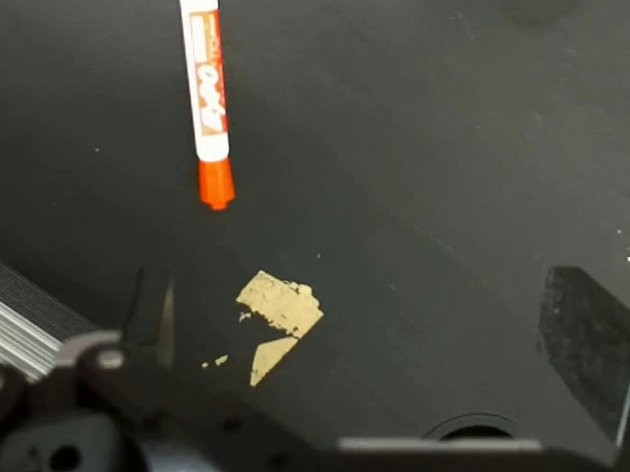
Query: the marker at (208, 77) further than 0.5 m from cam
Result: No.
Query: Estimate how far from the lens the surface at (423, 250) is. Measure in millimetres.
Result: About 425 mm.
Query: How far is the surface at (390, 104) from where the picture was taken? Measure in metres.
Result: About 0.388 m.
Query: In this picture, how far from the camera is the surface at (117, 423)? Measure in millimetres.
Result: About 102 mm.
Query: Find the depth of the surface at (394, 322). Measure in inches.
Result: About 17.2 in.
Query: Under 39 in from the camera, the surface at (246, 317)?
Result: Yes.
